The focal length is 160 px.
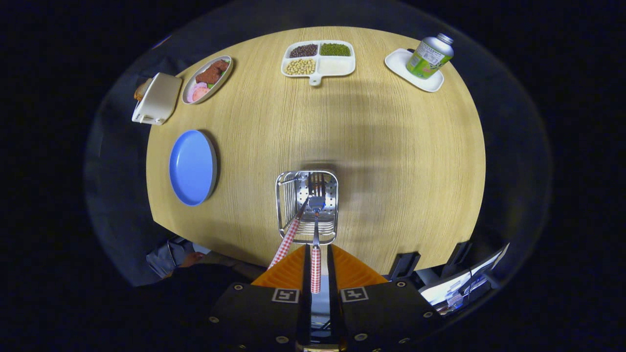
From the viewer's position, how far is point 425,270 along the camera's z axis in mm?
551

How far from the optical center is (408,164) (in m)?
0.253

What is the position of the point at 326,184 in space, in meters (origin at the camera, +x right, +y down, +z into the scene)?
(0.015, 0.003, 0.268)

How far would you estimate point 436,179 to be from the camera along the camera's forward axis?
24.7cm

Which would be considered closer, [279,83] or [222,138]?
[279,83]

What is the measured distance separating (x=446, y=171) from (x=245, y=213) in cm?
42.8

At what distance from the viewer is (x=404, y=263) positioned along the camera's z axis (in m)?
0.261

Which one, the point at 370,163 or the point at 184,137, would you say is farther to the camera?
the point at 184,137

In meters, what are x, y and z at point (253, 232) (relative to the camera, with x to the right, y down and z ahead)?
(-0.141, 0.128, 0.318)

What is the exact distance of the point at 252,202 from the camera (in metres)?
0.308

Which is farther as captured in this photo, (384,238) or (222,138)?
(222,138)

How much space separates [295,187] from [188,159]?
1.040 ft

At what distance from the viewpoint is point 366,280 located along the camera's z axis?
77mm

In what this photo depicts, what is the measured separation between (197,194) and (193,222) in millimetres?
123

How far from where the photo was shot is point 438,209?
252mm

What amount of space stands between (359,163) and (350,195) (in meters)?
0.065

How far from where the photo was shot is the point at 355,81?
0.247 m
